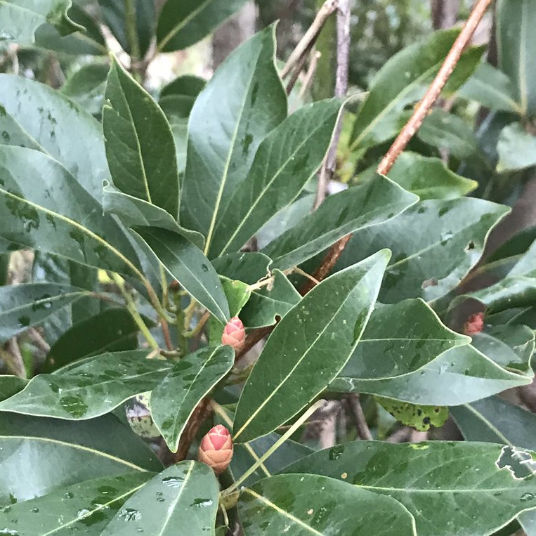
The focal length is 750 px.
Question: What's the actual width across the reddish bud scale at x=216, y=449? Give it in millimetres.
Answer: Somewhere near 12 millimetres.

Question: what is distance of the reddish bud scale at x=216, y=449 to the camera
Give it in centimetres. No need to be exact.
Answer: About 27 centimetres.

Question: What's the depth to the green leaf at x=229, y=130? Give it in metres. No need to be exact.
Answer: Maybe 0.33 metres.

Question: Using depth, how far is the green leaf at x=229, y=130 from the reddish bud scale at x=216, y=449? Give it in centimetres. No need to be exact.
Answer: ~15 centimetres

